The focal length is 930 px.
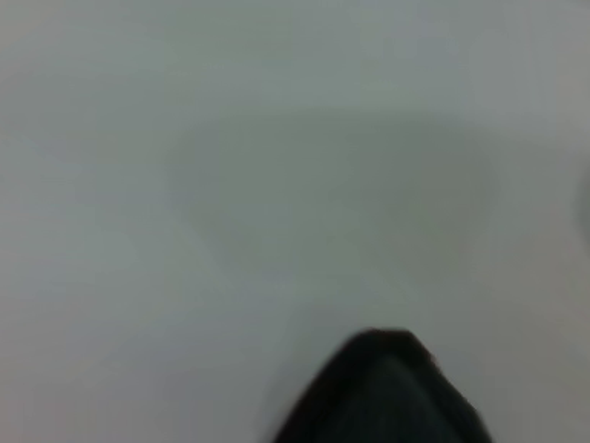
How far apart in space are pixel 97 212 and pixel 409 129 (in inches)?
4.01

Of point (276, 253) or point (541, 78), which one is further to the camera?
point (541, 78)

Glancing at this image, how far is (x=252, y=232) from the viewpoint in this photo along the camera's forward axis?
0.275 m

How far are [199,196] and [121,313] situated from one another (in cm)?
4.5

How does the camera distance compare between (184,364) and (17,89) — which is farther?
(17,89)

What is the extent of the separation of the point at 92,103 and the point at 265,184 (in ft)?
0.222

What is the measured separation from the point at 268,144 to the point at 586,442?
126 mm

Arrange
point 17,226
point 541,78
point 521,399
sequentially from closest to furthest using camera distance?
point 521,399 → point 17,226 → point 541,78

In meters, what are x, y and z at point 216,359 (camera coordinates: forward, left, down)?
(0.251, 0.021, 0.037)

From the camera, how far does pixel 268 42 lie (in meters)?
0.323

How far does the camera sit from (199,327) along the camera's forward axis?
0.257 meters

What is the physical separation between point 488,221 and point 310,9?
10.7 cm

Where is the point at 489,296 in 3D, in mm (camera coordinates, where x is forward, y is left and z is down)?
(263, -54, 21)

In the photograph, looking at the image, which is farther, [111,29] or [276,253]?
[111,29]

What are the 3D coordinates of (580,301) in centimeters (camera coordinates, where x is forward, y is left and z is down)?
(26.2, -7.8, 2.2)

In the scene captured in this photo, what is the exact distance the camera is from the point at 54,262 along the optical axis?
269 mm

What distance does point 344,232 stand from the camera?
275 mm

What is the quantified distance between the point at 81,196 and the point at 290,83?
0.080 meters

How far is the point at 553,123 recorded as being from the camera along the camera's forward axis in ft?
0.984

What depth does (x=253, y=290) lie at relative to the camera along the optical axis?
26.4 cm

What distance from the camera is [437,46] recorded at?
321mm

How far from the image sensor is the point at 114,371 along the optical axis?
24.9 centimetres

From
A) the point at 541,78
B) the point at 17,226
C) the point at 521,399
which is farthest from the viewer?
the point at 541,78
